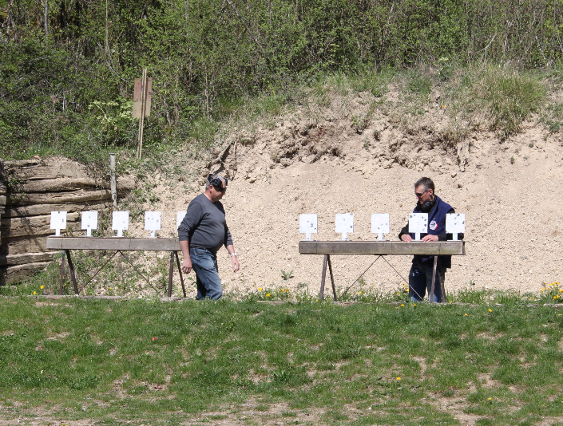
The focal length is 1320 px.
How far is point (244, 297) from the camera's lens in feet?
57.0

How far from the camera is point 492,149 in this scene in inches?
1023

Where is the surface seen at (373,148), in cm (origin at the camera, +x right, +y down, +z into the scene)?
(190, -133, 2717)

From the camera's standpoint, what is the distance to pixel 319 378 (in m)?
12.3

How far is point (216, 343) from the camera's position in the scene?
13594 mm

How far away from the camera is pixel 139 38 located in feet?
109

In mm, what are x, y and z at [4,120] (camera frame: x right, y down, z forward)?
(-5521, -1854, 26203)

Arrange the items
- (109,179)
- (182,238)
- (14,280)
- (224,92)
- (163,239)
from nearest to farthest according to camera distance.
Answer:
(182,238), (163,239), (14,280), (109,179), (224,92)

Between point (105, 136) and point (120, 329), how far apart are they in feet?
48.6

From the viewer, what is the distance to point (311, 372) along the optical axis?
41.2 ft

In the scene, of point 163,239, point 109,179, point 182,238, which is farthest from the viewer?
point 109,179

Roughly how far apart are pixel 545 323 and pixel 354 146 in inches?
563

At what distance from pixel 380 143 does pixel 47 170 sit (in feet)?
23.9

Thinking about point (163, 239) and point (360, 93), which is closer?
point (163, 239)

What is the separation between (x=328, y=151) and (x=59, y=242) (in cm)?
1053

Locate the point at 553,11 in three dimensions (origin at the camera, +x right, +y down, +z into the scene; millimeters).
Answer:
(6196, -4588, 29922)

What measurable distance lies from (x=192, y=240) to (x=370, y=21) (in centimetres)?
1731

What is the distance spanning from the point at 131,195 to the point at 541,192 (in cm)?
809

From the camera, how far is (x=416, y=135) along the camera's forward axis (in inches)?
1060

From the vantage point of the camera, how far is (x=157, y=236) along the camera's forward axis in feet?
78.4

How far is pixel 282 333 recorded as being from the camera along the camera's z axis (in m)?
14.0

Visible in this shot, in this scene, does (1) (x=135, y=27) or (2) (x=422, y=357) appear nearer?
(2) (x=422, y=357)

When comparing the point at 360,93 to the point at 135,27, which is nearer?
the point at 360,93
